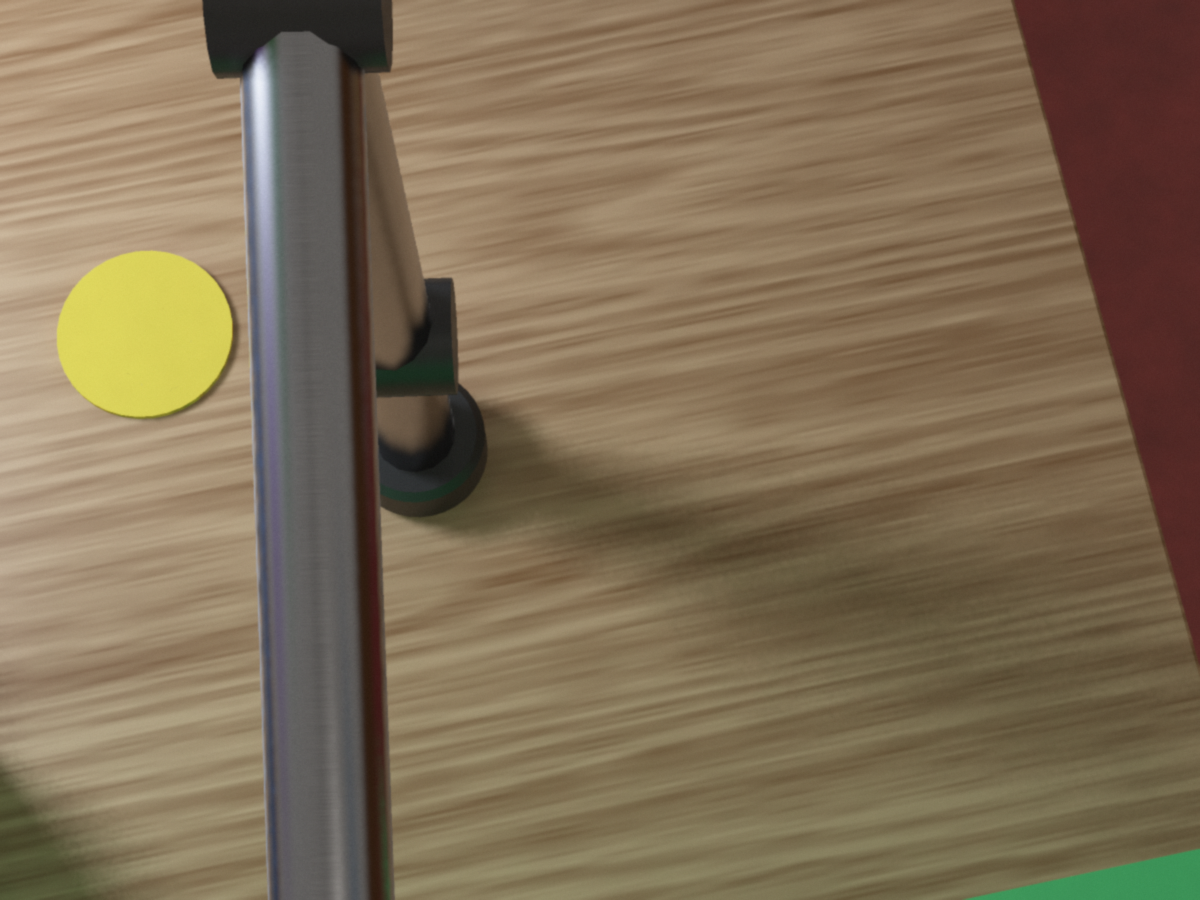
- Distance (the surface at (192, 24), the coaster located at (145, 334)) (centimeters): 18
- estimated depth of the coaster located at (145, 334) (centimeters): 150
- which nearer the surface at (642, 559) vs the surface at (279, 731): surface at (279, 731)
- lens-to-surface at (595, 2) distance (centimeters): 155
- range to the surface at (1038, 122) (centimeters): 153
